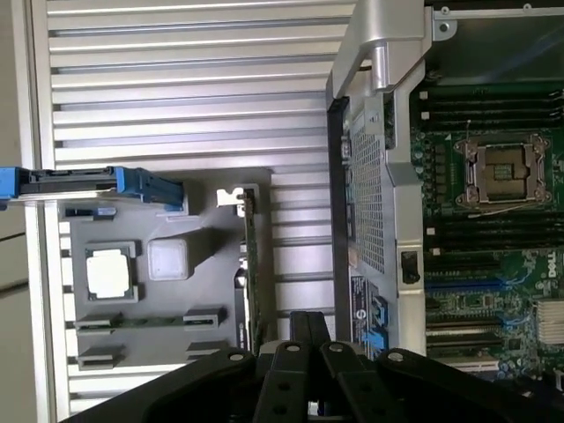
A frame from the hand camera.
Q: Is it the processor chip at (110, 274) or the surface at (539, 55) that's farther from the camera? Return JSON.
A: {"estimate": "processor chip at (110, 274)"}
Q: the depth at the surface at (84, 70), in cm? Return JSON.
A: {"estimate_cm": 37.6}
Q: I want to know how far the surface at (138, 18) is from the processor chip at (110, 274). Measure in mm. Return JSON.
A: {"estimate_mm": 277}
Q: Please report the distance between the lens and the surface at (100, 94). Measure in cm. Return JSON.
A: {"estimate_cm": 37.6}
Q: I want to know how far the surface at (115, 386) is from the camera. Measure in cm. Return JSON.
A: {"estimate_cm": 38.1}
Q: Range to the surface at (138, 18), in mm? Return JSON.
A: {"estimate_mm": 375}
